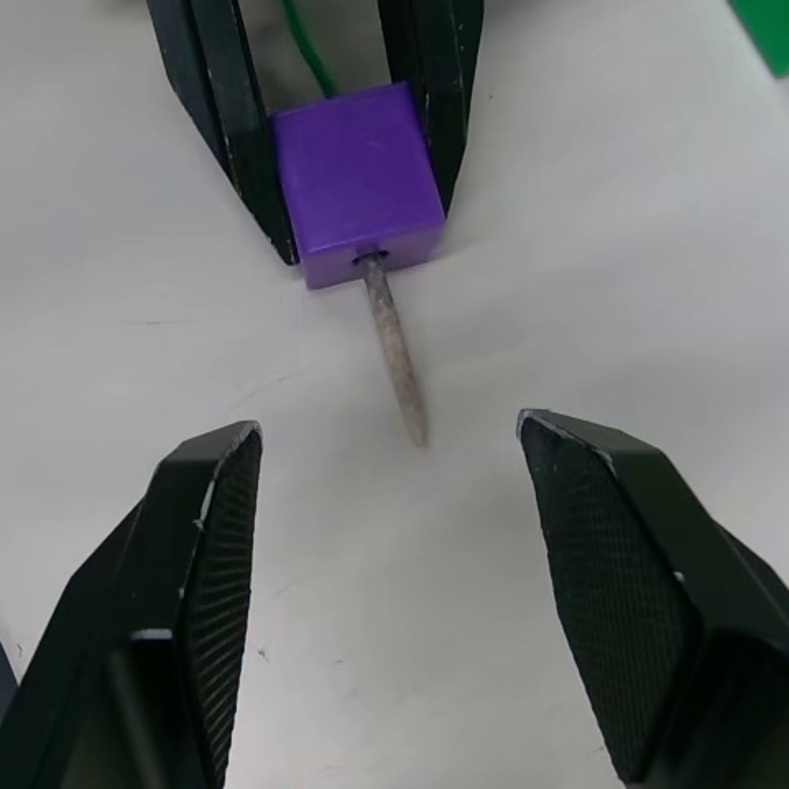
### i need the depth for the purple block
approx. 124 millimetres

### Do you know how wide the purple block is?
approx. 29 millimetres

